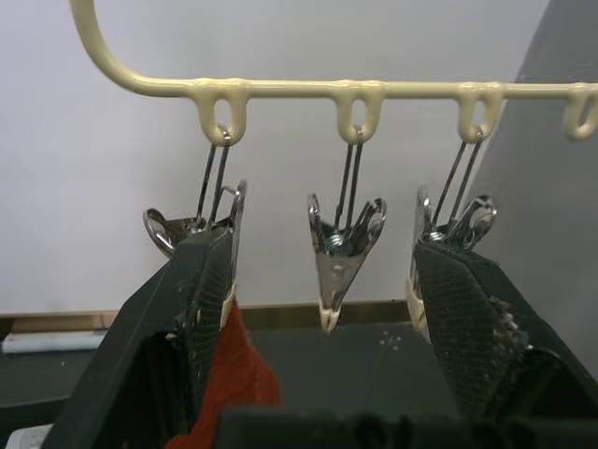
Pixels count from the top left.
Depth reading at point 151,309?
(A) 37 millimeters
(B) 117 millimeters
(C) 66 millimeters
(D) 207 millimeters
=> C
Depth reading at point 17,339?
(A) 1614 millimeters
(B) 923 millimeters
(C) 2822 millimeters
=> B
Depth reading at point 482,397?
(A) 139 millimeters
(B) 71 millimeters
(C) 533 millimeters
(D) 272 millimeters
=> B
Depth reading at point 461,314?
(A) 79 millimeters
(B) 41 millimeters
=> A
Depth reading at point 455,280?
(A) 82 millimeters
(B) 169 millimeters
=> A
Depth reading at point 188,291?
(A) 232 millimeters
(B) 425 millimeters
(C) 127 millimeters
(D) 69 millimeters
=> D
